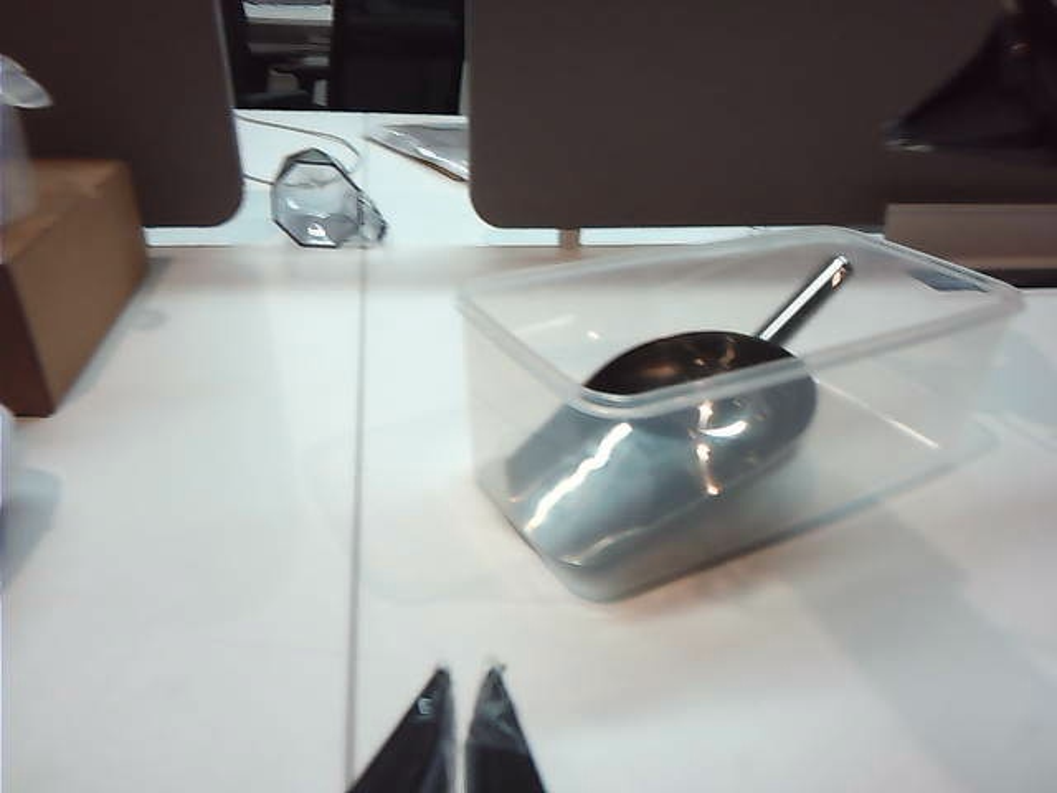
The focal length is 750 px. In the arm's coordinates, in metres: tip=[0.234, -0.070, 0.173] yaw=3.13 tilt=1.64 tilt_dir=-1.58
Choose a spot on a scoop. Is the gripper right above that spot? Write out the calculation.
Scoop: at (661, 448)
Spot straight below the gripper: below the image
Offset right in the image ~ 0.060 m
Offset up in the image ~ 0.195 m
Image right, in the arm's axes = (cos(yaw), sin(yaw)) = (cos(3.13), sin(3.13)) = (-1.000, 0.012)
Image up, in the arm's axes = (-sin(yaw), cos(yaw)) = (-0.012, -1.000)
Move = offset right * image right + offset up * image up = 0.060 * (-1.000, 0.012) + 0.195 * (-0.012, -1.000) = (-0.062, -0.194) m
Target = tip + move = (0.234, -0.070) + (-0.062, -0.194) = (0.172, -0.264) m
Distance to move = sqrt((-0.062)**2 + (-0.194)**2) = 0.204 m
Lined up (within 0.02 m)? 0.204 >= 0.02, so no
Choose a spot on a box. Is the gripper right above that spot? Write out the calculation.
Box: at (727, 273)
Spot straight below the gripper: below the image
Offset right in the image ~ 0.120 m
Offset up in the image ~ 0.373 m
Image right, in the arm's axes = (cos(yaw), sin(yaw)) = (cos(3.13), sin(3.13)) = (-1.000, 0.012)
Image up, in the arm's axes = (-sin(yaw), cos(yaw)) = (-0.012, -1.000)
Move = offset right * image right + offset up * image up = 0.120 * (-1.000, 0.012) + 0.373 * (-0.012, -1.000) = (-0.124, -0.372) m
Target = tip + move = (0.234, -0.070) + (-0.124, -0.372) = (0.110, -0.442) m
Distance to move = sqrt((-0.124)**2 + (-0.372)**2) = 0.392 m
Lined up (within 0.02 m)? 0.392 >= 0.02, so no
